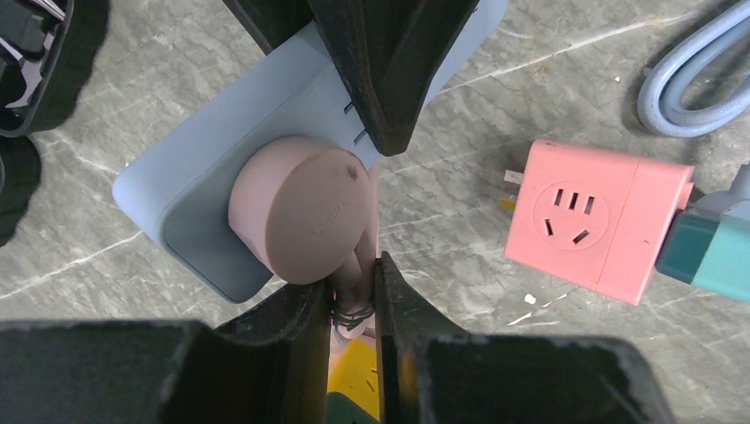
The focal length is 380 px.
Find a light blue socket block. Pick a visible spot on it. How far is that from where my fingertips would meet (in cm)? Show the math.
Where the fingertips would meet: at (358, 259), depth ≈ 14.9 cm
Light blue socket block: at (723, 276), depth ≈ 14.0 cm
Ahead = object depth − fingertip depth = 14.0 − 14.9 = -0.9 cm
Right of the fingertips ≈ 13.5 cm
Down from the fingertips ≈ 0.5 cm
Distance = √(ahead² + right² + down²) = √((-0.9)² + 13.5² + 0.5²) = 13.5 cm
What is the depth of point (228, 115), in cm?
9.4
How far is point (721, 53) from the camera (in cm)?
19.0
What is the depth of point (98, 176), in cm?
31.0
